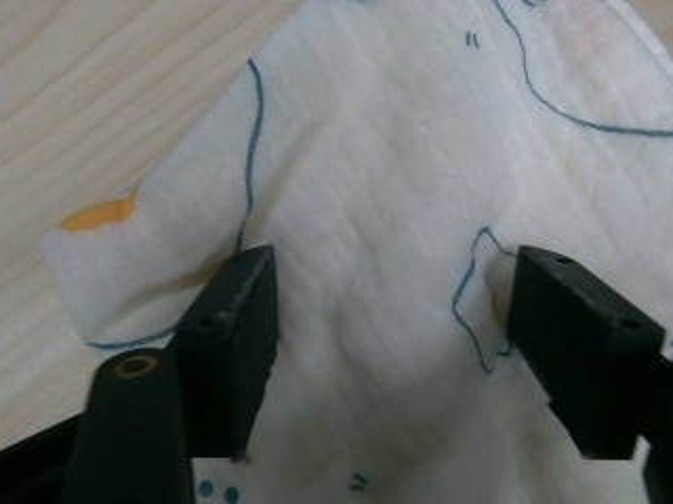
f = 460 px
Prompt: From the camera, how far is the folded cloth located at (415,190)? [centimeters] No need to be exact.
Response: 9 cm

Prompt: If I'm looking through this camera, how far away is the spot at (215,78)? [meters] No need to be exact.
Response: 0.12 m

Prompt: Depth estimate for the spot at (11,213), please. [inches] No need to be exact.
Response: 5 in

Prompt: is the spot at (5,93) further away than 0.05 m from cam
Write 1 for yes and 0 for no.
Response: 1

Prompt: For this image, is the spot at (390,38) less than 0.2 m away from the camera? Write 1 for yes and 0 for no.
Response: 1

